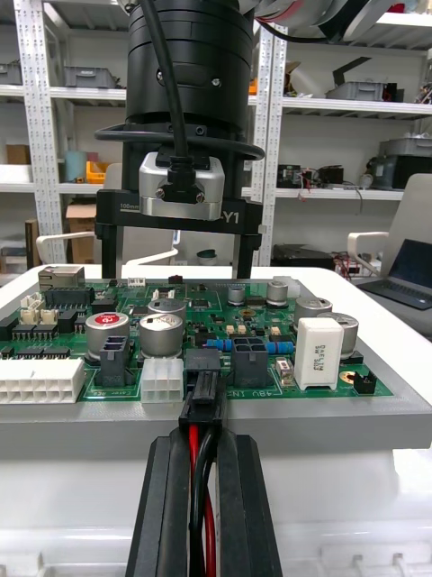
Which object, the black socket at (202, 361) or the spot at (277, 120), has more distance to the camera?
Answer: the spot at (277, 120)
Which object, the white connector block at (162, 379) or the spot at (297, 191), has more distance to the camera?
Answer: the spot at (297, 191)
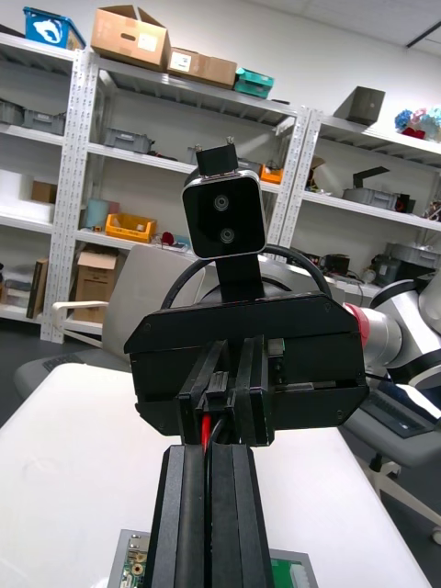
Which object, the spot at (20, 415) or the spot at (362, 20), has more distance to the camera?
Answer: the spot at (362, 20)
Which object, the spot at (427, 559) or the spot at (33, 291), has more distance to the camera?
Answer: the spot at (33, 291)
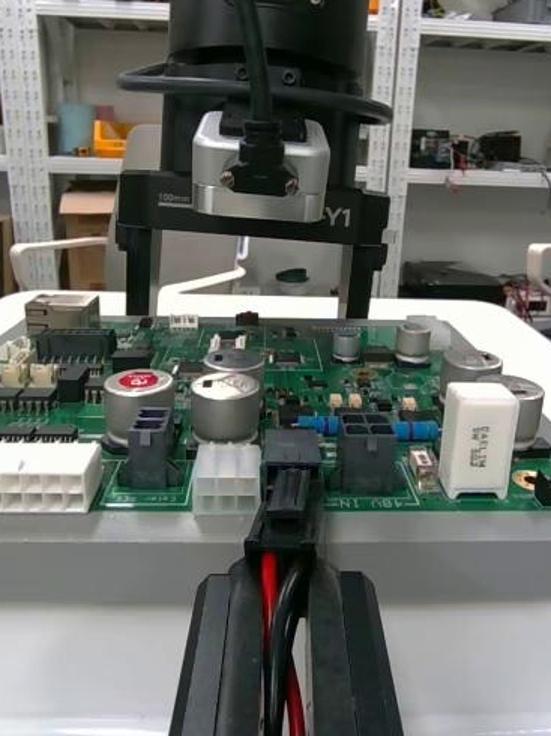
Which object, the black header at (292, 449) or the black plug at (287, 509), has more distance to the camera?
Answer: the black header
Which object, the spot at (448, 567) or the spot at (383, 71), has more distance to the camera?
Answer: the spot at (383, 71)
